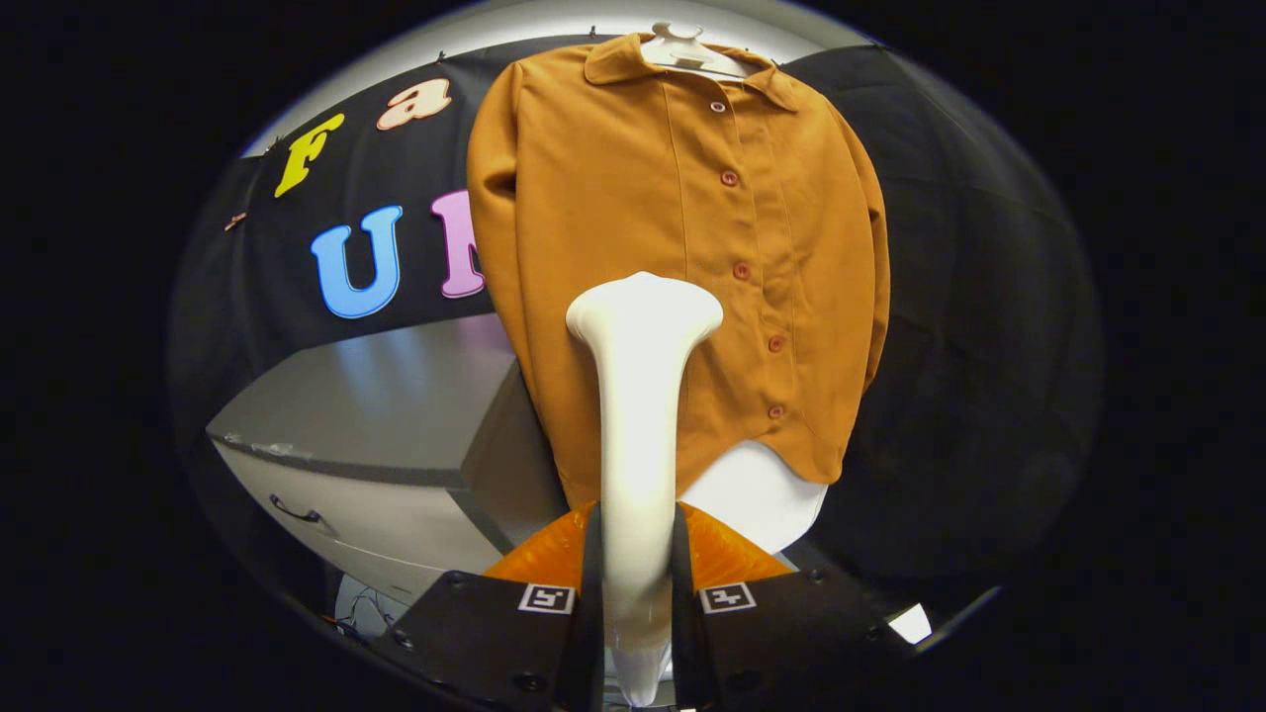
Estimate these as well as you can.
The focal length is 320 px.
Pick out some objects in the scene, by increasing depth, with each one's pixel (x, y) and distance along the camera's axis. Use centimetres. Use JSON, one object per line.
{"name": "brown button-up shirt", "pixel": [589, 165], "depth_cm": 20.8}
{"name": "pink letter N", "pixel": [462, 281], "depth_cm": 68.1}

